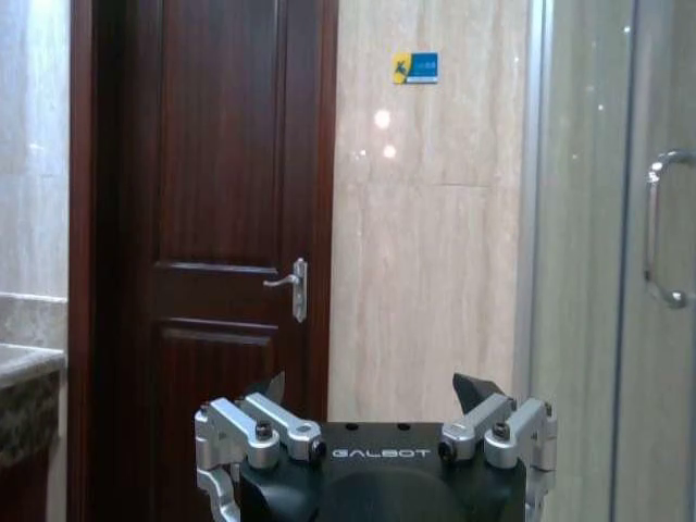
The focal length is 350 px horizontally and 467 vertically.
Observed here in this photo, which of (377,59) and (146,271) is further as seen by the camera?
(146,271)

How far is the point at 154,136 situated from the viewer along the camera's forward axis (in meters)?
1.16

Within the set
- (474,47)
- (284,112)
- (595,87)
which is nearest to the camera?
(595,87)

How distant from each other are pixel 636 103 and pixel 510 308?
0.48 meters

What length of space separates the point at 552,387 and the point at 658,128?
42.9 centimetres

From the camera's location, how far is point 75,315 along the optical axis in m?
1.07

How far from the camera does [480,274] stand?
94.4 centimetres

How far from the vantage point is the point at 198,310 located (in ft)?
3.76

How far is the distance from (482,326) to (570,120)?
0.42 meters

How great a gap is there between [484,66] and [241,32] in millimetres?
737

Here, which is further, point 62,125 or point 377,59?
point 62,125

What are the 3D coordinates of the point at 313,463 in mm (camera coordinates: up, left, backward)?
(-52, 14, -125)

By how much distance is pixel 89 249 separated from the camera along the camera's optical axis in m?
1.07

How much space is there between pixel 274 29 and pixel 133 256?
2.366 ft

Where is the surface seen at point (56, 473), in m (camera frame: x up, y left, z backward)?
(-0.484, 0.925, -1.096)

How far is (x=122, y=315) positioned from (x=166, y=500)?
49.1 centimetres

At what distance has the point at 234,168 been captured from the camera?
1.12 m

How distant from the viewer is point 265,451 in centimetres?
12.3

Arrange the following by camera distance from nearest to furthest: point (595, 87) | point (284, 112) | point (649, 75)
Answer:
point (649, 75) → point (595, 87) → point (284, 112)

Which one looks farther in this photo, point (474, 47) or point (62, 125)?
point (62, 125)

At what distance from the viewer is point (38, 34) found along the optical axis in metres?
1.11

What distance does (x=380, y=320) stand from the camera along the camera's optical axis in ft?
3.18

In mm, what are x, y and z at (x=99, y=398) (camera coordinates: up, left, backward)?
(-317, 811, -1123)
